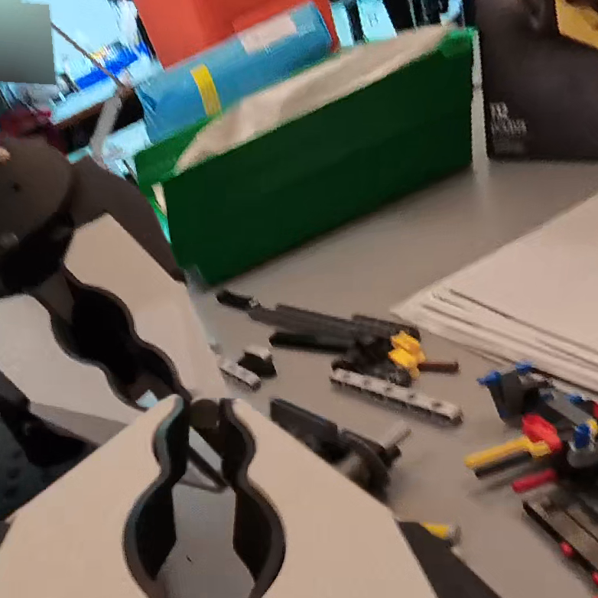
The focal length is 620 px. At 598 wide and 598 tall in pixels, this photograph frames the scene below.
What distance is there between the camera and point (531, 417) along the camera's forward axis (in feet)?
0.929

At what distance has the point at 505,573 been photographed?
0.726 feet

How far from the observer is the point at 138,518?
3.45 inches

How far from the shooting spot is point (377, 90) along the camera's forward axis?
0.566 meters

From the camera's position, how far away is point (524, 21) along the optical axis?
55.6 centimetres

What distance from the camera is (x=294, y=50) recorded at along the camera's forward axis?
1331mm
